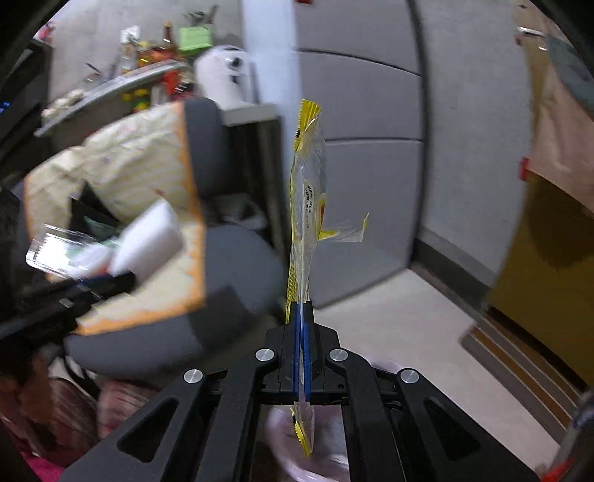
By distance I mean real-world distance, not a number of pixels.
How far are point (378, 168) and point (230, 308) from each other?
0.628m

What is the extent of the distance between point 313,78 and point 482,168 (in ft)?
2.114

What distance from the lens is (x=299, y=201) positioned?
116 millimetres

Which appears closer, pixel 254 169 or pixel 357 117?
pixel 357 117

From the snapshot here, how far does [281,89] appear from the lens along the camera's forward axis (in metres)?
0.550

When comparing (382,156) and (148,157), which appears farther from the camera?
(382,156)

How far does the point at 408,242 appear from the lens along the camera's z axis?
935 millimetres

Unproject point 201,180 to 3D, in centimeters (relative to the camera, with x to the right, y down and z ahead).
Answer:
(-23.8, -17.8, 50.0)

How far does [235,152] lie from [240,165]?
0.235 ft

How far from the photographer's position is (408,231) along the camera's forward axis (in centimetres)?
90.1

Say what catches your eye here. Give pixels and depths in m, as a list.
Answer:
- grey chair (231,266): 0.356 m

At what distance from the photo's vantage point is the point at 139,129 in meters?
0.409

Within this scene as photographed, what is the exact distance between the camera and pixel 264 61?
0.584 m

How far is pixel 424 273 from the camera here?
0.973m

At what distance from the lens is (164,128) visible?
0.432m

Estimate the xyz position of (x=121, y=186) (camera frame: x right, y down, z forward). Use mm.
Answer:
(-434, -163, 418)

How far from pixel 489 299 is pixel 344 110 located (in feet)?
2.712

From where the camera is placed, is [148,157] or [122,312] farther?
[148,157]
